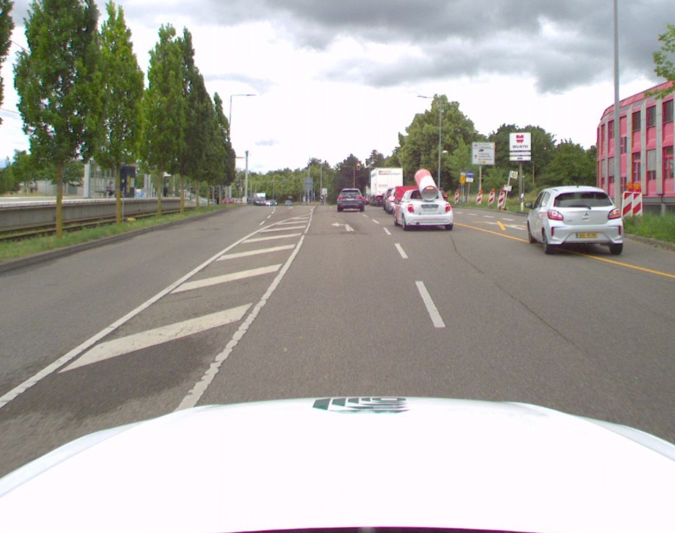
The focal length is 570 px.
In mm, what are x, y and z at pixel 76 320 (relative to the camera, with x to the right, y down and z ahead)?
(-2968, 571, 6718)

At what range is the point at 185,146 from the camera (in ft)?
104

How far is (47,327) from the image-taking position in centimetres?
635

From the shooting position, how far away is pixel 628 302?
727 cm

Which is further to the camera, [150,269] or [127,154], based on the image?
[127,154]

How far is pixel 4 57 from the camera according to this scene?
37.6 ft

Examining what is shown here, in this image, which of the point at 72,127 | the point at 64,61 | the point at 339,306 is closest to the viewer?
the point at 339,306

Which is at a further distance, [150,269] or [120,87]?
[120,87]

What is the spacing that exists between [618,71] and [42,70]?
17.9 meters

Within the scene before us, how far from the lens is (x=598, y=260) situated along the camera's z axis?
11.1m

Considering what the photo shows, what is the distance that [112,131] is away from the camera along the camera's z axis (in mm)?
20907

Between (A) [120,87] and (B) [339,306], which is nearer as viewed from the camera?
(B) [339,306]

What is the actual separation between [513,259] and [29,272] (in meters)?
9.03

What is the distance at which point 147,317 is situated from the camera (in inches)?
264

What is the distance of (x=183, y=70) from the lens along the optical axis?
3157 cm

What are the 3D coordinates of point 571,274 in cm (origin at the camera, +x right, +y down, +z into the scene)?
(386, 10, 942)

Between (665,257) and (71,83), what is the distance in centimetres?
1568

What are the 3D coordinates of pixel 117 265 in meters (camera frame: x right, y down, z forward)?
(-4.21, -0.07, 11.14)

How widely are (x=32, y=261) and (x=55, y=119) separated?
5439 millimetres

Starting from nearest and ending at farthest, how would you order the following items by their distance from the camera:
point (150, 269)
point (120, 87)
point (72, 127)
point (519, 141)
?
point (150, 269), point (72, 127), point (120, 87), point (519, 141)

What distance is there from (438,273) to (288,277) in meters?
2.55

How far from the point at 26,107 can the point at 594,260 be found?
51.7 feet

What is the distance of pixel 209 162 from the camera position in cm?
3824
